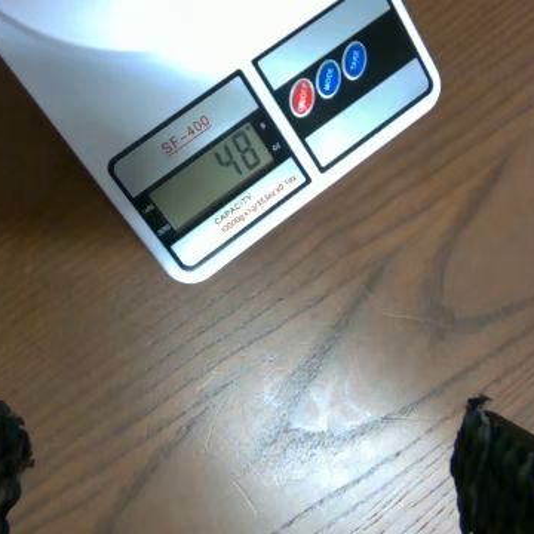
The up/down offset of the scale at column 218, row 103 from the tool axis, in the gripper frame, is 0.05 m up.
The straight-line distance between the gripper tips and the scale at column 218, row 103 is 0.14 m.
